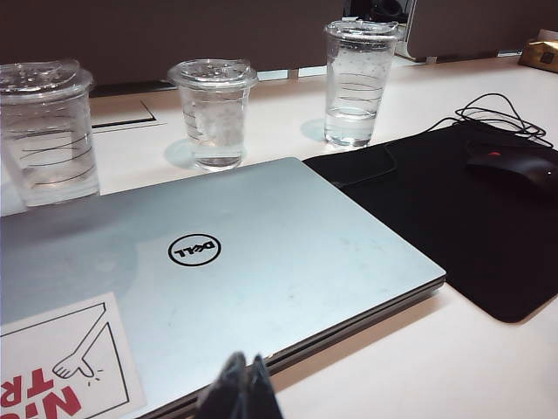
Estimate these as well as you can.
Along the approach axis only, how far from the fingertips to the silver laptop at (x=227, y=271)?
6.8 inches

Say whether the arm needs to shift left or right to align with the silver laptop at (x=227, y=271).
Left

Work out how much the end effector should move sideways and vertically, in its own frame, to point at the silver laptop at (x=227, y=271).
Left by 1.4 inches, down by 4.2 inches

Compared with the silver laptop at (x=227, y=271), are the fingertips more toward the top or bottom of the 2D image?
Bottom

